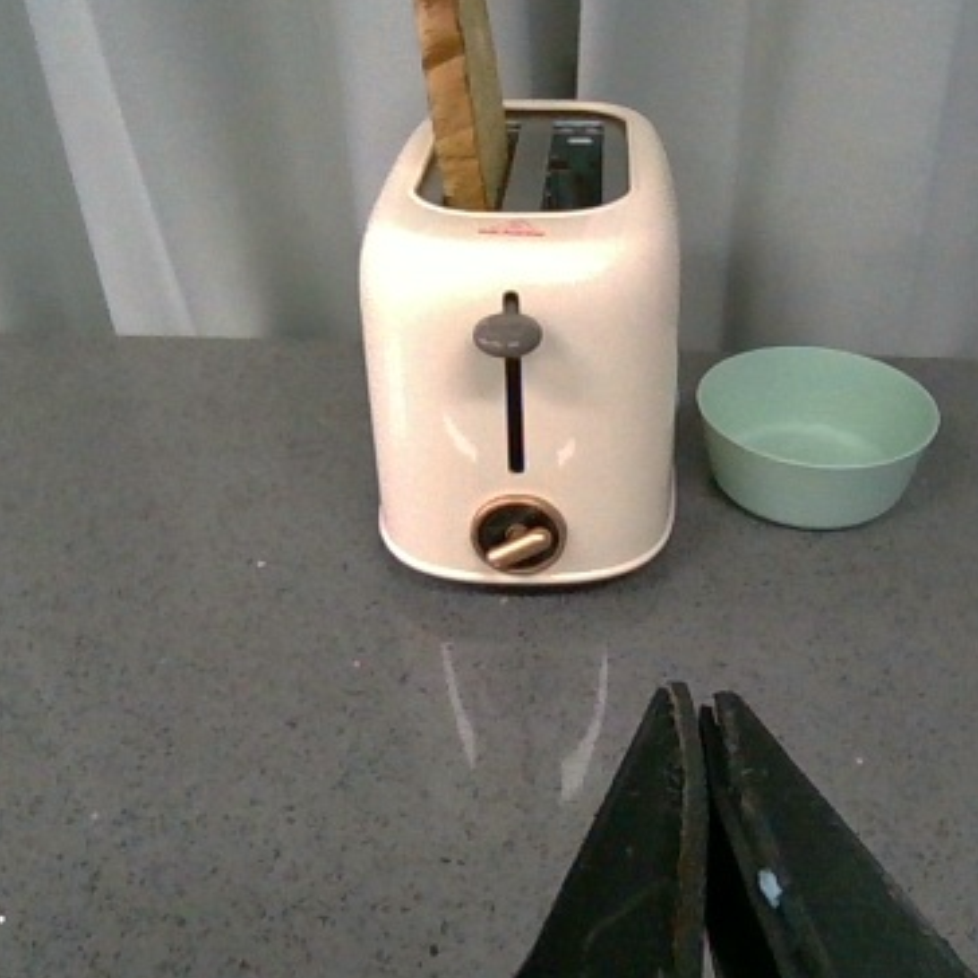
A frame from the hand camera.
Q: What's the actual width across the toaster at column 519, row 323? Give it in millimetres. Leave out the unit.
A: 123
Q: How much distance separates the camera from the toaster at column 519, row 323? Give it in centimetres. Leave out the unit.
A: 38.2
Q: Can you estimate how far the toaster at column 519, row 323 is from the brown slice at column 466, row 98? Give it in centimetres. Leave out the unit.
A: 11.3
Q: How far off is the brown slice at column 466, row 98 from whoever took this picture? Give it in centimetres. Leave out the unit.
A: 43.0
